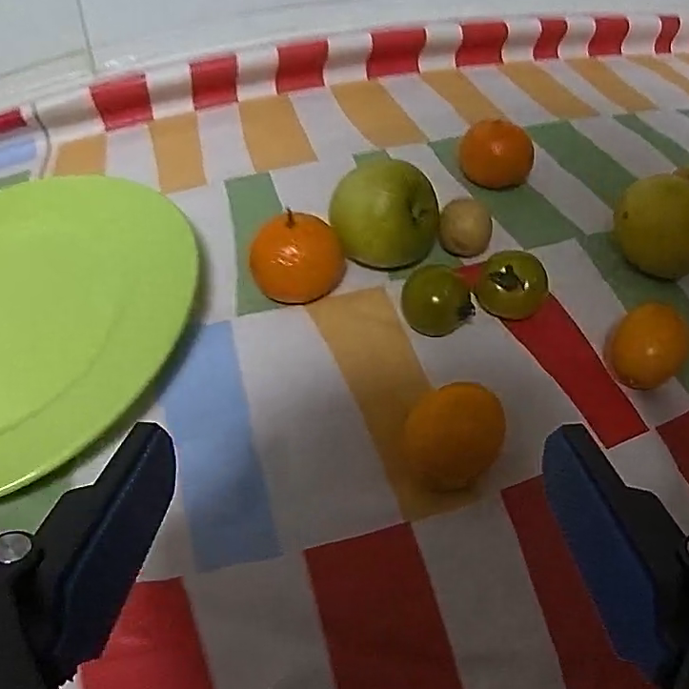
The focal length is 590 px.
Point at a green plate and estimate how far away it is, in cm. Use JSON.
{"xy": [23, 319], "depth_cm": 24.5}
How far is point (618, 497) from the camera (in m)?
0.084
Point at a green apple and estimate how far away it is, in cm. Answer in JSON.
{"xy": [383, 212], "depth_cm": 24.4}
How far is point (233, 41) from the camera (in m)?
0.407
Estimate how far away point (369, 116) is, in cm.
38.9
